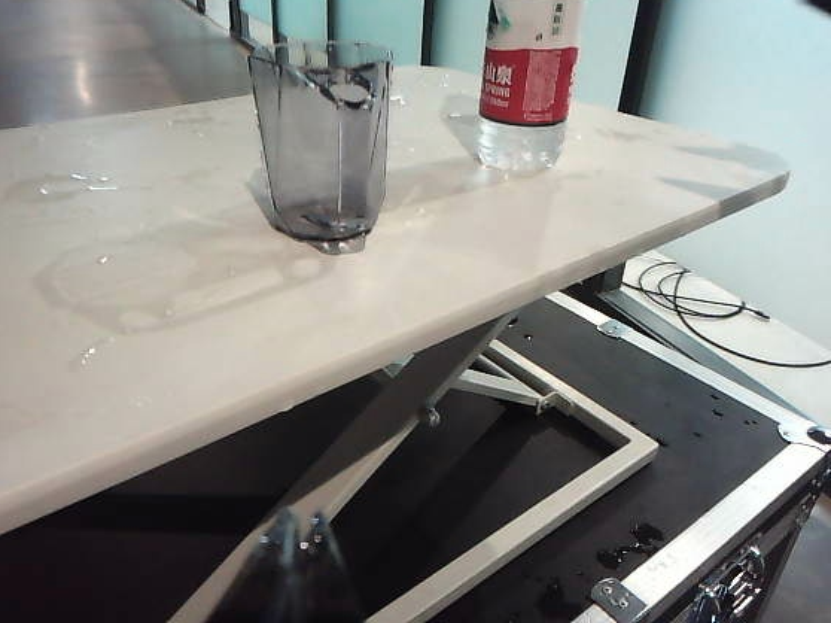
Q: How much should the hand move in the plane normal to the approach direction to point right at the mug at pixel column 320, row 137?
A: Left: 18 mm; down: 33 mm.
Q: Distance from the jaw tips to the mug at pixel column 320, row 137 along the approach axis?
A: 277 mm.
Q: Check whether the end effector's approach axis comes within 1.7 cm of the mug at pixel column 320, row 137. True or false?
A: False.
